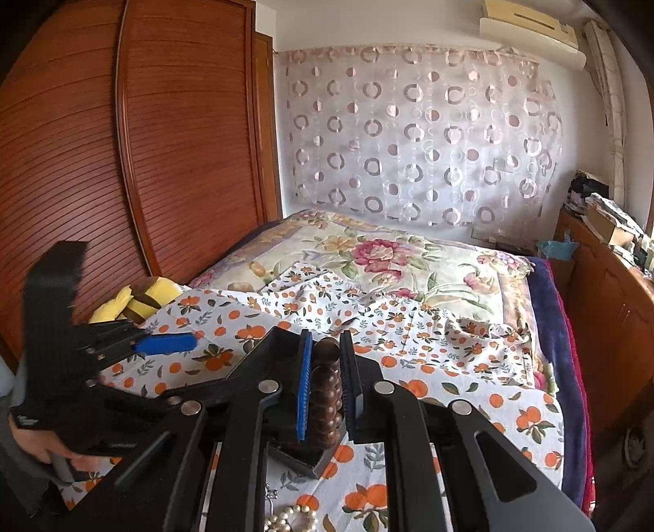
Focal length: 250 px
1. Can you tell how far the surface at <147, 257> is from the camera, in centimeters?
The camera is 77.2 cm from the surface at <147, 257>.
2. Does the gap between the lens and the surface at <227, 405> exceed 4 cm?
yes
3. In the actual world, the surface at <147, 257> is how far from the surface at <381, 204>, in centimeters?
My estimate is 174.8 cm.
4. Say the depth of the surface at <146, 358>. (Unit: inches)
Maybe 12.2 in.
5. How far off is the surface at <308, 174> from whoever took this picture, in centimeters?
I'd estimate 213.1 cm.
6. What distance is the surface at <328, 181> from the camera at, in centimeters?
Its depth is about 208.7 cm.
